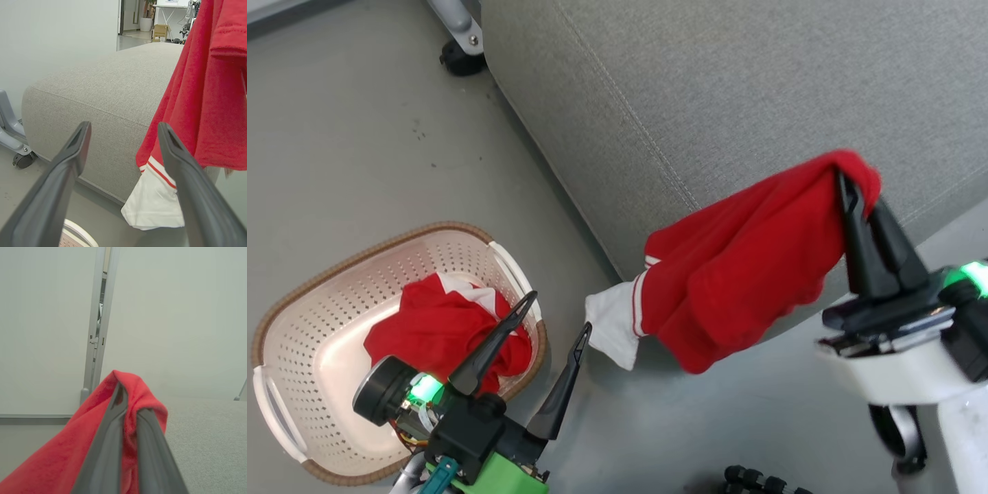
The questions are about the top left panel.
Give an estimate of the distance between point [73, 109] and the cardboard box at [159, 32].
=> about 136.3 inches
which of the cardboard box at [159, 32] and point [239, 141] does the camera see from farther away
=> the cardboard box at [159, 32]
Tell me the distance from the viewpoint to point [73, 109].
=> about 15.3 inches
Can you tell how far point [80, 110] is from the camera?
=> about 15.0 inches
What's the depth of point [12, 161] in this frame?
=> about 24.9 inches
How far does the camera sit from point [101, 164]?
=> about 15.2 inches
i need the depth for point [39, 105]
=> about 17.1 inches
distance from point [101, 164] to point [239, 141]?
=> about 11.5 inches
